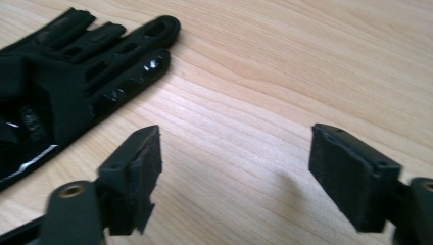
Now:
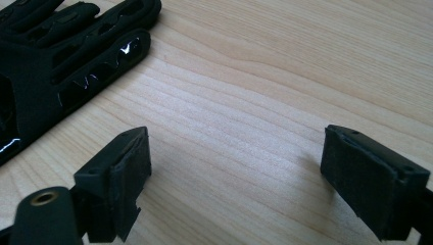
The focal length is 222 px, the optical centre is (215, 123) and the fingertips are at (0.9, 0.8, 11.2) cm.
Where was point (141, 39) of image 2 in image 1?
[163, 58]
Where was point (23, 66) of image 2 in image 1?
[60, 80]
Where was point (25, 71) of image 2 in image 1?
[61, 85]
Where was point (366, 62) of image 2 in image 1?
[365, 85]
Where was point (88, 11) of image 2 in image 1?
[115, 31]
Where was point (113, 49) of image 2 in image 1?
[139, 66]
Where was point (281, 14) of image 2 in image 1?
[289, 37]
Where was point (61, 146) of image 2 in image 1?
[91, 152]
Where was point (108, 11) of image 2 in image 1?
[134, 32]
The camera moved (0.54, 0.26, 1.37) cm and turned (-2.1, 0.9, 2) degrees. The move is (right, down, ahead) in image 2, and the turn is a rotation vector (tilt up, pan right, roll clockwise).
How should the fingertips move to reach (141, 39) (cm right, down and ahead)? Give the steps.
Same point in image 1: (163, 58)
Lens distortion: small
Corrected for the turn = (163, 58) rotated by (2.1, -0.9, -2) degrees = (156, 51)
Shift in x = 156 − 141 = 15 px
Pixels from centre = 156 − 215 = -59 px
Depth = (focal length × move right − pixels from centre × move ahead) ÷ shift = (222 × 0.54 − (-59) × 1.37) ÷ 15 = (119.88 − (-80.83)) ÷ 15 = 200.71 ÷ 15 = 13.4 cm
Right of the camera = (x − centre x) × depth ÷ focal length = (141 − 215) × 13.4 ÷ 222 = -4.5 cm
Down from the camera = (y − centre y) × depth ÷ focal length = (39 − 123) × 13.4 ÷ 222 = -5.1 cm
Offset = (right, down, depth) − fingertips = (-4.5, -5.1, 13.4) − (0.9, 0.8, 11.2) = (-5.4, -5.9, 2.2) cm
Is that point where the fingertips would close? no
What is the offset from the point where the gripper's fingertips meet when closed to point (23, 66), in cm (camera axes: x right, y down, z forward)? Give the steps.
Same point in image 1: (60, 80)
Lens distortion: small
Corrected for the turn = (60, 80) rotated by (2.1, -0.9, -2) degrees = (52, 77)
Shift in x = 52 − 23 = 29 px
Pixels from centre = 52 − 215 = -163 px
Depth = (focal length × move right − pixels from centre × move ahead) ÷ shift = (222 × 0.54 − (-163) × 1.37) ÷ 29 = (119.88 − (-223.31)) ÷ 29 = 343.19 ÷ 29 = 11.8 cm
Right of the camera = (x − centre x) × depth ÷ focal length = (23 − 215) × 11.8 ÷ 222 = -10.2 cm
Down from the camera = (y − centre y) × depth ÷ focal length = (66 − 123) × 11.8 ÷ 222 = -3.0 cm
Offset = (right, down, depth) − fingertips = (-10.2, -3.0, 11.8) − (0.9, 0.8, 11.2) = (-11.1, -3.8, 0.6) cm
Is that point where the fingertips would close? no
